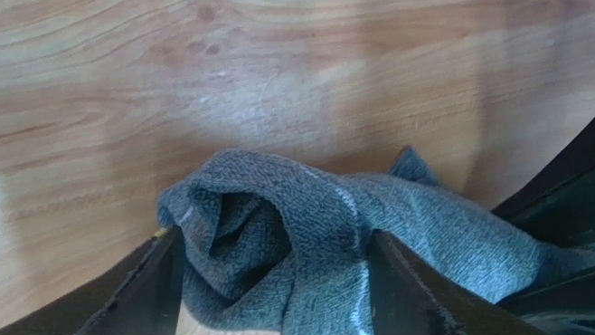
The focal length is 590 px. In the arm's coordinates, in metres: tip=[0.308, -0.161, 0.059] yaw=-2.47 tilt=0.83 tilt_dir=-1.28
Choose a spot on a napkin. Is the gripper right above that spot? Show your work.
Napkin: pixel (289, 247)
Where the gripper would land: (263, 238)
Error right in the picture: about 0.007 m
Error up in the picture: about -0.003 m
Picture right, in the arm's axes = (cos(yaw), sin(yaw)) = (cos(-2.47), sin(-2.47)) = (-0.783, -0.622)
Picture up, in the arm's axes = (-sin(yaw), cos(yaw)) = (0.622, -0.783)
Move = error right * picture right + error up * picture up = 0.007 * (-0.783, -0.622) + (-0.003) * (0.622, -0.783) = (-0.007, -0.002) m
New position = tip + move = (0.308, -0.161) + (-0.007, -0.002) = (0.301, -0.163) m
Length of the move = sqrt((-0.007)^2 + (-0.002)^2) = 0.007 m
Lined up (within 0.02 m)? 0.007 < 0.02, so yes
